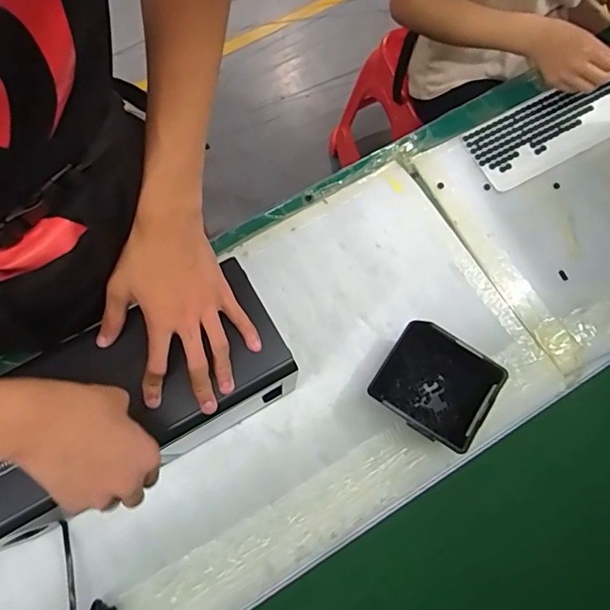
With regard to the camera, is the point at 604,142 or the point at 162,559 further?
the point at 604,142

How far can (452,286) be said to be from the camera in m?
0.712

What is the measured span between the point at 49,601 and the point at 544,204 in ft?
2.763

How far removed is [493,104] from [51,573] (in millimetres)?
904

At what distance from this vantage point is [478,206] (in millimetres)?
748

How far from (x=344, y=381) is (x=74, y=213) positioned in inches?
16.07

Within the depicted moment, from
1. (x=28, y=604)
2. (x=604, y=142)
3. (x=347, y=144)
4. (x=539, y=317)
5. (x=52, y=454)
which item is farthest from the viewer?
(x=347, y=144)

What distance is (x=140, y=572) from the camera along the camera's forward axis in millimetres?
600

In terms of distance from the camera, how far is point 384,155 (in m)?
0.781

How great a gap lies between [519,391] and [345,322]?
25.1cm

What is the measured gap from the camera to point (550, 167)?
769 mm

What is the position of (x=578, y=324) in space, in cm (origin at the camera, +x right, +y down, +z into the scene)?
(38.2, 2.7, 70.8)

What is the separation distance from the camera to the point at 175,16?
0.360m

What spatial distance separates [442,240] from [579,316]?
21.8 centimetres

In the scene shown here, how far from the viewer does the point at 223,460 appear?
2.115ft

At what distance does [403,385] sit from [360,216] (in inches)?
9.69

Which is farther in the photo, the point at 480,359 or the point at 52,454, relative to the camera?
the point at 480,359

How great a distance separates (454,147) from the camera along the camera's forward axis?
771mm

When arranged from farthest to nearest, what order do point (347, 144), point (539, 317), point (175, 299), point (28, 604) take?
point (347, 144), point (539, 317), point (28, 604), point (175, 299)

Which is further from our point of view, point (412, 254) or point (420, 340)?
point (412, 254)

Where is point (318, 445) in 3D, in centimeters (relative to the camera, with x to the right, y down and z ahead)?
(1.7, 18.1, 65.1)

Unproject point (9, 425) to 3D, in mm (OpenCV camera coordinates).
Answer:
(-191, 78, 328)

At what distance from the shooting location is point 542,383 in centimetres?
68.0
